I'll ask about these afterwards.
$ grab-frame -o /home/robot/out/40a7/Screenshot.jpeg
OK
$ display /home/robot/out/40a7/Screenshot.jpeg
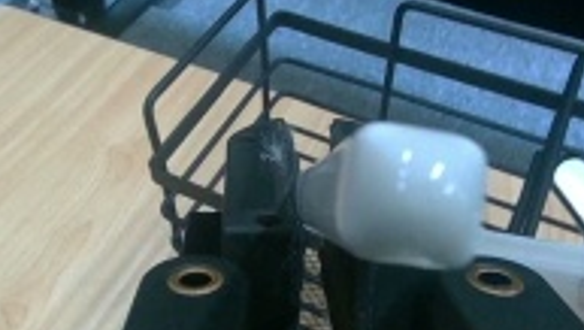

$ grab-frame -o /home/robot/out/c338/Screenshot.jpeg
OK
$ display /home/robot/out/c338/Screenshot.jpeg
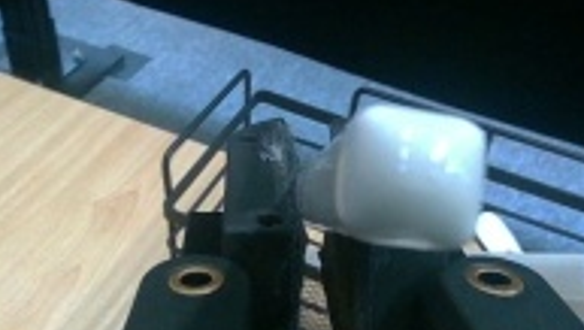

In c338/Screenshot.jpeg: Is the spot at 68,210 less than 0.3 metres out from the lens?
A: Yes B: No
B
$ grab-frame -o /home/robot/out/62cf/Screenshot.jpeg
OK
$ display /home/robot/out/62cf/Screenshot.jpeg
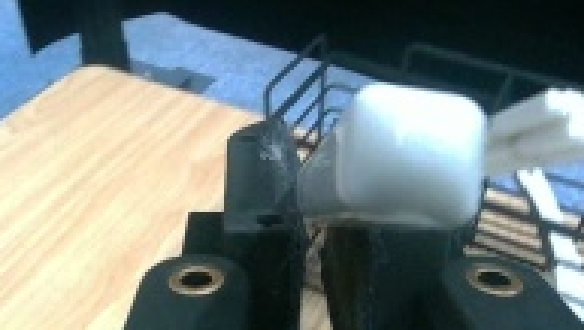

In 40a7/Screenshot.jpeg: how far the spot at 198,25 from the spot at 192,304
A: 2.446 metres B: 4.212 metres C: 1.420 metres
C
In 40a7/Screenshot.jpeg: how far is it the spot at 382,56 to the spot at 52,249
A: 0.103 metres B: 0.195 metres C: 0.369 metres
B
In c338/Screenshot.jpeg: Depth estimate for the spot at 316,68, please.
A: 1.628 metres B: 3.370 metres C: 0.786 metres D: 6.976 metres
A
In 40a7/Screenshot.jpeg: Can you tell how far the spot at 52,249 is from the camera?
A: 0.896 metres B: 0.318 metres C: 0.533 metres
B
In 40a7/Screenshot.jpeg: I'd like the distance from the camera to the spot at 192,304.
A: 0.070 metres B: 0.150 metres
A
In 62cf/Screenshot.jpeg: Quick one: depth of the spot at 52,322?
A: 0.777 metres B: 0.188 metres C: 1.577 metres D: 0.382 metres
D
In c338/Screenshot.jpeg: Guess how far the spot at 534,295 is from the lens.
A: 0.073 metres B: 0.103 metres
A
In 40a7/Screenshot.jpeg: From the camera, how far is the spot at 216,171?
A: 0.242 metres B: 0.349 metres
B
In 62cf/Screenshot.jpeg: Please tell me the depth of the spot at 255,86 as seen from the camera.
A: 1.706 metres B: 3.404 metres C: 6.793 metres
A
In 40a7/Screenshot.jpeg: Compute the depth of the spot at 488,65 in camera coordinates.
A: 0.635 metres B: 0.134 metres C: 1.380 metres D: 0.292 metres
C
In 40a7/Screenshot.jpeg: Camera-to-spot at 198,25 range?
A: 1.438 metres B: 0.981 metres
A
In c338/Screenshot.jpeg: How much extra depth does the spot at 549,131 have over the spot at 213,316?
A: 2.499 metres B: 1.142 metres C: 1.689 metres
B
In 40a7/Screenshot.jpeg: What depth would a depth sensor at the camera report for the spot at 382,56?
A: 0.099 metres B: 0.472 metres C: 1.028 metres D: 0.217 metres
D
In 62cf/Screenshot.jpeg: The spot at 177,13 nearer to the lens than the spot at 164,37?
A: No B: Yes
B
